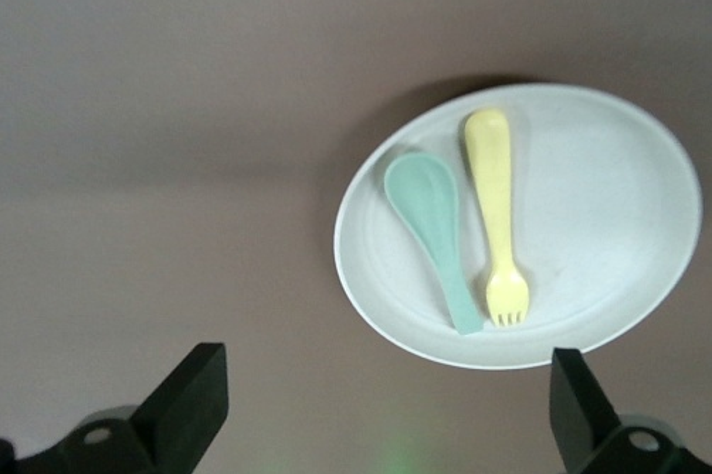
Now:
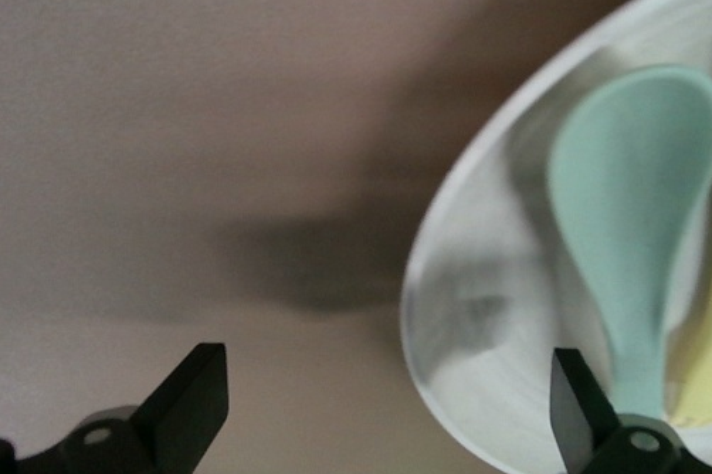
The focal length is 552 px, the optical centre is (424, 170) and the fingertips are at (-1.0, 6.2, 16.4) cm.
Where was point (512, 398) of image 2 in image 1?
[407, 311]
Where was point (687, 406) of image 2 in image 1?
[493, 308]
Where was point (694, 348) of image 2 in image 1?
[489, 276]
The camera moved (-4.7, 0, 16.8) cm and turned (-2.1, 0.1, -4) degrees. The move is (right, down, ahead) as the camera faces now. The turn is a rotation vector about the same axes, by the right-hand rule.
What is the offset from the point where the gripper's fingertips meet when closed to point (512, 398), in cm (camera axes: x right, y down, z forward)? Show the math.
Same point in image 1: (407, 311)
Lens distortion: small
Corrected for the turn = (407, 311) rotated by (2.1, -0.1, 4) degrees = (397, 288)
Parallax in x = 397 - 512 = -115 px
Pixels from centre = 397 - 424 = -27 px
Depth = (focal length * move right - pixels from centre * move ahead) / parallax = (552 * (-4.7) - (-27) * 16.8) / (-115) = (-2594.4 - (-453.6)) / (-115) = -2140.8 / (-115) = 18.6 cm
Right of the camera = (x - centre x) * depth / focal length = (512 - 424) * 18.6 / 552 = 3.0 cm
Down from the camera = (y - centre y) * depth / focal length = (398 - 170) * 18.6 / 552 = 7.7 cm
From the fingertips = (right, down, depth) - fingertips = (3.0, 7.7, 18.6) - (-1.0, 6.2, 16.4) = (4.0, 1.5, 2.2) cm
Would closing now pinch that exact spot? no
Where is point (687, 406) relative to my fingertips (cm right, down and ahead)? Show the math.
Same point in image 1: (493, 308)
Lens distortion: small
Corrected for the turn = (493, 308) rotated by (2.1, -0.1, 4) degrees = (482, 291)
Parallax in x = 482 - 687 = -205 px
Pixels from centre = 482 - 424 = 58 px
Depth = (focal length * move right - pixels from centre * move ahead) / parallax = (552 * (-4.7) - 58 * 16.8) / (-205) = (-2594.4 - 974.4) / (-205) = -3568.8 / (-205) = 17.4 cm
Right of the camera = (x - centre x) * depth / focal length = (687 - 424) * 17.4 / 552 = 8.3 cm
Down from the camera = (y - centre y) * depth / focal length = (406 - 170) * 17.4 / 552 = 7.4 cm
From the fingertips = (right, down, depth) - fingertips = (8.3, 7.4, 17.4) - (-1.0, 6.2, 16.4) = (9.3, 1.2, 1.0) cm
Would closing now pinch that exact spot? no
